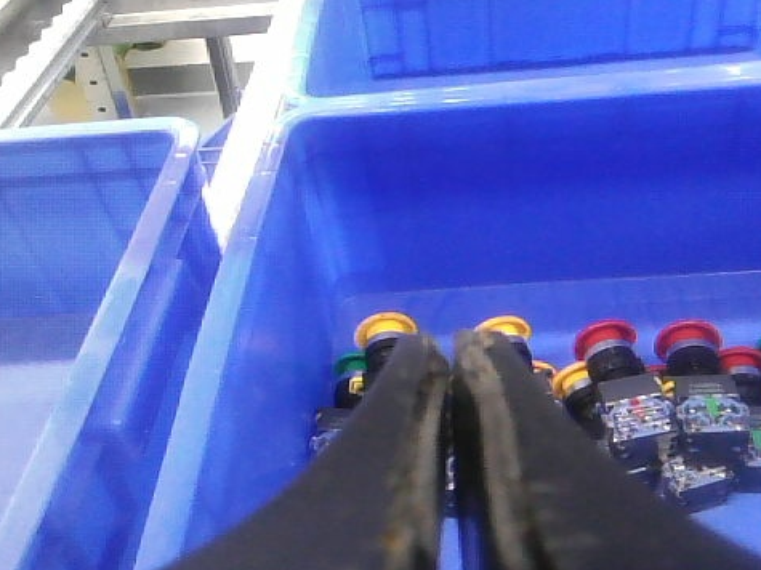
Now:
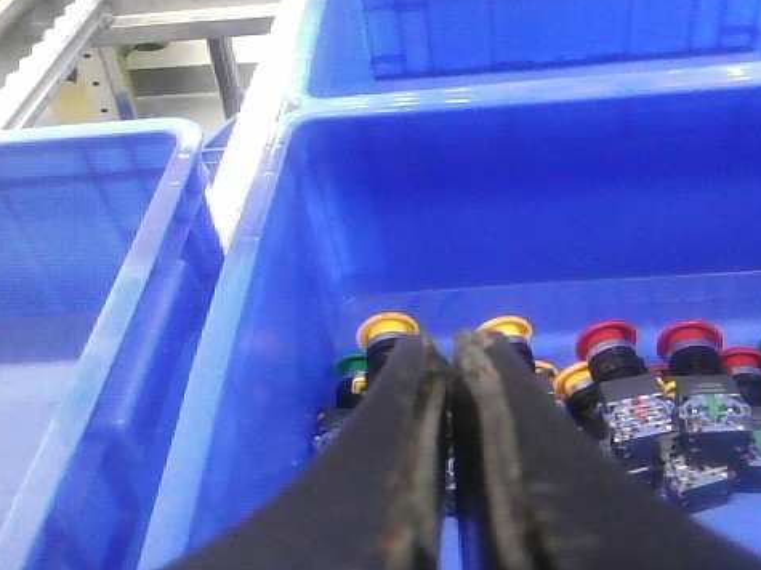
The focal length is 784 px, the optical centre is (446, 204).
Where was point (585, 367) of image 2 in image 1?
[583, 367]
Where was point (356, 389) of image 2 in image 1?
[353, 389]
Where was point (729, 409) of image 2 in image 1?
[728, 409]
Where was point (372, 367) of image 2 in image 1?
[370, 367]
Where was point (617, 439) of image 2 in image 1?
[615, 439]
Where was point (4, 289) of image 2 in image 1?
[0, 288]
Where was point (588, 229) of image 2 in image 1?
[587, 229]
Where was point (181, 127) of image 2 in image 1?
[179, 126]
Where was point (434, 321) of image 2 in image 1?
[432, 320]
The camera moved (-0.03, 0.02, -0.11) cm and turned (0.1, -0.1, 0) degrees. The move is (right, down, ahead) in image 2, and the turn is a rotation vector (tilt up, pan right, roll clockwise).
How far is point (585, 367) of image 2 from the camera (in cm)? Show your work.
Match in image 1: (583, 367)
Lens distortion: small
Without the rotation = (583, 367) rotated by (-0.1, 0.1, 0) degrees = (584, 368)
Parallax in x = 584 - 585 = -1 px, too small to triangulate
Depth ≈ 47.3 cm
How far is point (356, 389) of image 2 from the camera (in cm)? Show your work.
Match in image 1: (353, 389)
Lens distortion: small
Without the rotation = (353, 389) rotated by (-0.1, 0.1, 0) degrees = (354, 390)
Parallax in x = 354 - 356 = -2 px, too small to triangulate
Depth ≈ 46.2 cm
